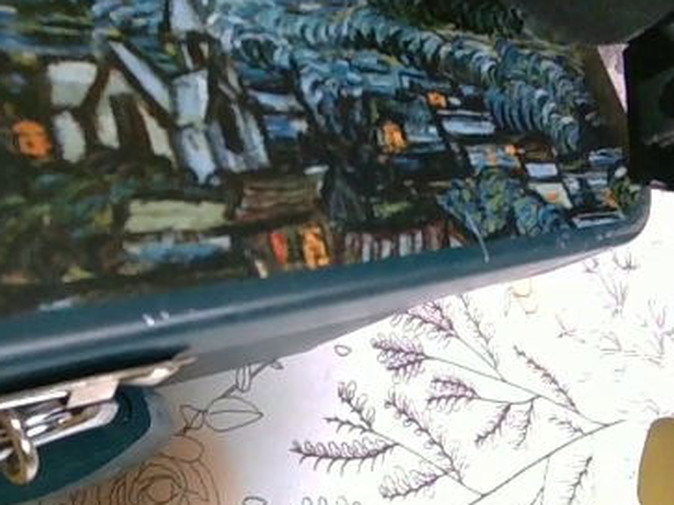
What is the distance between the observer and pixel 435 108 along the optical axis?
7.6cm

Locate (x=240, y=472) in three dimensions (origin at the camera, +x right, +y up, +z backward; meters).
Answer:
(-0.018, -0.039, -0.133)

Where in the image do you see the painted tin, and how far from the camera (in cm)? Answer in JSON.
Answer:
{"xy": [158, 78], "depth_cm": 5.6}

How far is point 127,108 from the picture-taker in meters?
0.053

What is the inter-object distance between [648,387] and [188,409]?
0.152m

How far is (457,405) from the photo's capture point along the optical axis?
0.172 meters

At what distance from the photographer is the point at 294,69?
0.214ft

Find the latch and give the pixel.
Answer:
[0,407]

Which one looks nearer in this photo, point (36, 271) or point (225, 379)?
point (36, 271)

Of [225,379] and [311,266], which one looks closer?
[311,266]

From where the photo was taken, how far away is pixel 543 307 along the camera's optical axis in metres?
0.206

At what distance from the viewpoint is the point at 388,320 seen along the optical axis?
168mm

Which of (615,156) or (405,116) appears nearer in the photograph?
(405,116)

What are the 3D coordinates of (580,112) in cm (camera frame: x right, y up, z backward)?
(3.2, 1.8, -9.5)

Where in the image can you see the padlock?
[19,446]

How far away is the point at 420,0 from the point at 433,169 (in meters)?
0.021

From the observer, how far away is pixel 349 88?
6.9 centimetres

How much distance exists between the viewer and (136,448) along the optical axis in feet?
0.288
